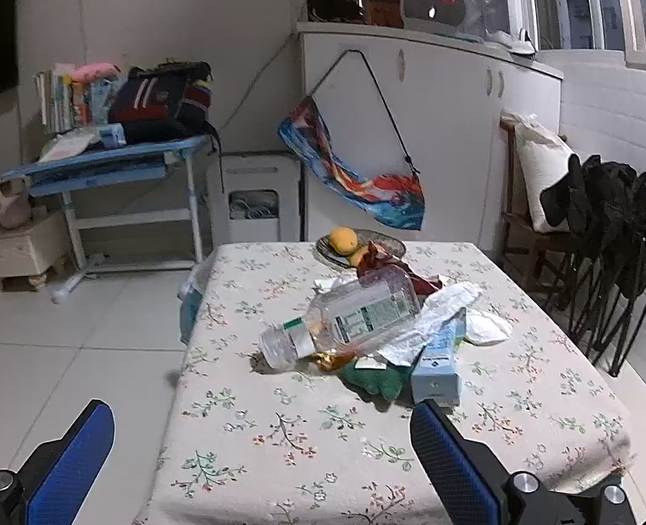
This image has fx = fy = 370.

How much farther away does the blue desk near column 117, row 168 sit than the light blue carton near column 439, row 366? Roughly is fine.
76 centimetres
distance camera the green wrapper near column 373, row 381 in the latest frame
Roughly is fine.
33 centimetres
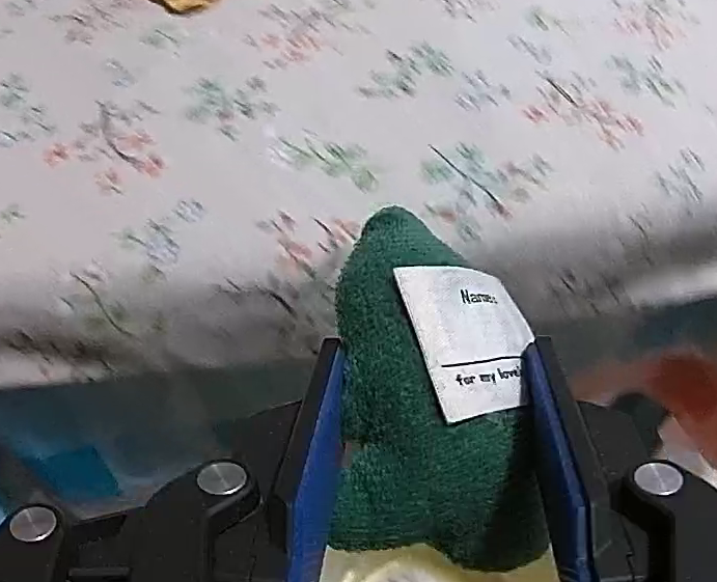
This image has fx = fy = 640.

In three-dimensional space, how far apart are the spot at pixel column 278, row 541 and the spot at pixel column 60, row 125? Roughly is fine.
22 centimetres
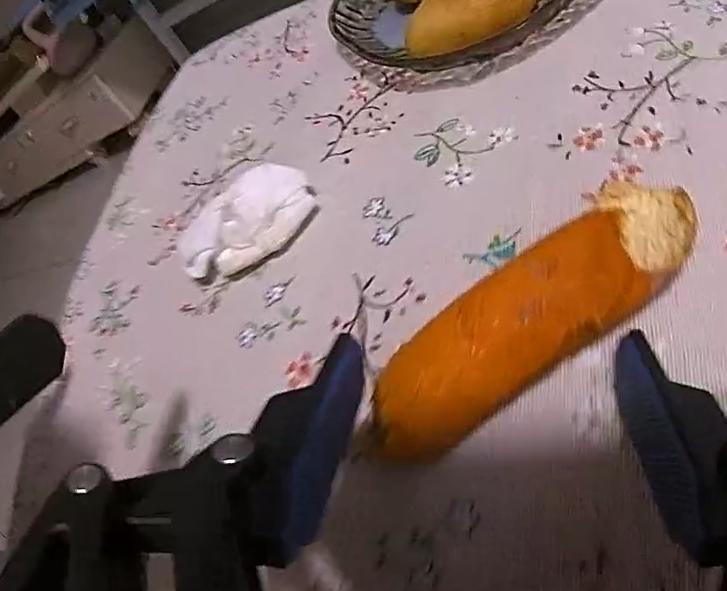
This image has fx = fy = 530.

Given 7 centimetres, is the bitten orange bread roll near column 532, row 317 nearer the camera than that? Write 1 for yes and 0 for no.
0
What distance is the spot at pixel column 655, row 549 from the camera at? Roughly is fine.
9 centimetres
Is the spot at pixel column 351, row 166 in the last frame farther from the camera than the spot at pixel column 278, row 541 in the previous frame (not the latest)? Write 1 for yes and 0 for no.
1
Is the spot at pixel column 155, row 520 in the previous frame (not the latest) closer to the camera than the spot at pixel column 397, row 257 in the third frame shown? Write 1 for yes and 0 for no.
1
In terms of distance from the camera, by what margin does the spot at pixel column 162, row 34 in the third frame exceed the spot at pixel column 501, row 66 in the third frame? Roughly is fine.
110 centimetres
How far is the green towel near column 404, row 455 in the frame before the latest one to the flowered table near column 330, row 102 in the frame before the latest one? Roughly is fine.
18 centimetres
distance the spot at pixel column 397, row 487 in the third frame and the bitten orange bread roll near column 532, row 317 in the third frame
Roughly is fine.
6 centimetres
